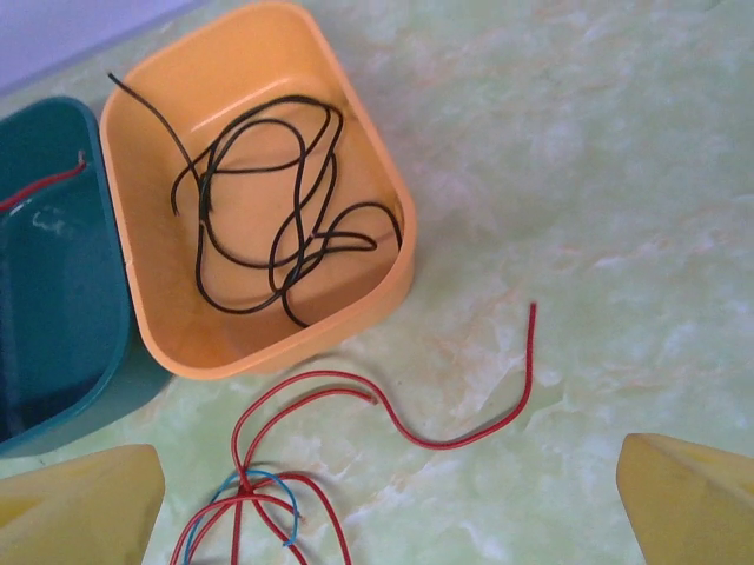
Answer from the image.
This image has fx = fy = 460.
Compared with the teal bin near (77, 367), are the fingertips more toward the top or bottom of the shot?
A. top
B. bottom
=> B
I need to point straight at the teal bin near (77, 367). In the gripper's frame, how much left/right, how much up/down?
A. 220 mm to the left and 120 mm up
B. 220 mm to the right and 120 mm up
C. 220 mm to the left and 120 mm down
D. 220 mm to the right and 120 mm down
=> C
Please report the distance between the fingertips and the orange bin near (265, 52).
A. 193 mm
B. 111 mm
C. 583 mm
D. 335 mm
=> D
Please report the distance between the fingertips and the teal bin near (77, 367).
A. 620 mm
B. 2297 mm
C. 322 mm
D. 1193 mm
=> C
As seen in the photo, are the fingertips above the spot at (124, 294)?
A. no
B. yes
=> A
